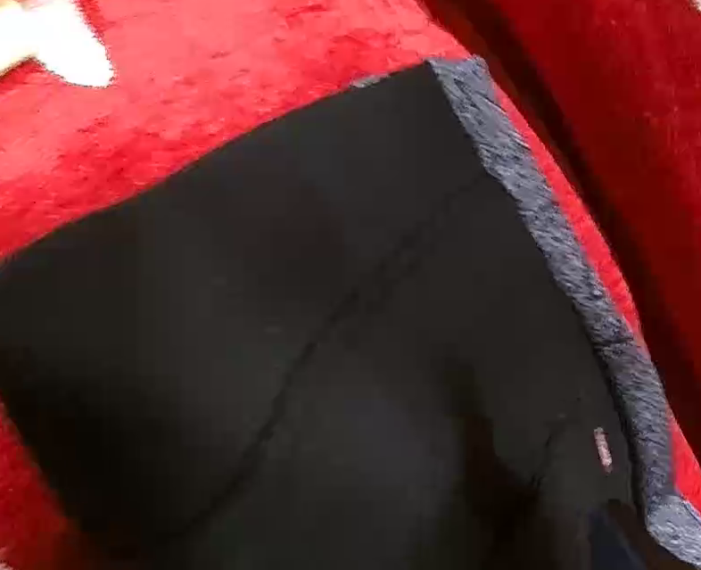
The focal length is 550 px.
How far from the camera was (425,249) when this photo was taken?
13.6 centimetres

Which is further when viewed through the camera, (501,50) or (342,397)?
(501,50)

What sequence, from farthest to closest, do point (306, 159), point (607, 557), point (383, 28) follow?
point (383, 28)
point (306, 159)
point (607, 557)

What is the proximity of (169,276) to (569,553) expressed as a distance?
0.123 metres

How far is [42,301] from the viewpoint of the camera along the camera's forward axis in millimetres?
94

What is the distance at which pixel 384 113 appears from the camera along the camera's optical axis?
141 mm

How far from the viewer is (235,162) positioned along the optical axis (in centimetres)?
11.9

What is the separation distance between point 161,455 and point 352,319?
1.96 inches

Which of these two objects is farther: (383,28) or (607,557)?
(383,28)

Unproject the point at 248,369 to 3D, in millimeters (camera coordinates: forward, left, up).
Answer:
(106, 20, -16)

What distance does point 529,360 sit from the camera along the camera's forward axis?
14.6cm

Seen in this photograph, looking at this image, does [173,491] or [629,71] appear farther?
[629,71]

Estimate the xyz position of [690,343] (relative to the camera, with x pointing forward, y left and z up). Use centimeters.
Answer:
(22.9, -16.4, -2.5)

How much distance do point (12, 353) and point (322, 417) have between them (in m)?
0.065

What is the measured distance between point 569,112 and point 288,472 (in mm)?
177

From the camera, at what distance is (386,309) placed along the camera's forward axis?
0.125 meters

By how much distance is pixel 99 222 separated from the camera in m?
0.102

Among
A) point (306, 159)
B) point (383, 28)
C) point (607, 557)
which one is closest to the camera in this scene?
point (607, 557)

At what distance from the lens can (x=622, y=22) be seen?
159 millimetres

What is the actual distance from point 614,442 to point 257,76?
0.503 ft

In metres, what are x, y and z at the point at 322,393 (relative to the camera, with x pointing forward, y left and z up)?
(0.112, 0.006, -0.022)

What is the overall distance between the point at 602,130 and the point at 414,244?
116 millimetres

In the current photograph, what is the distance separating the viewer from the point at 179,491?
97 millimetres
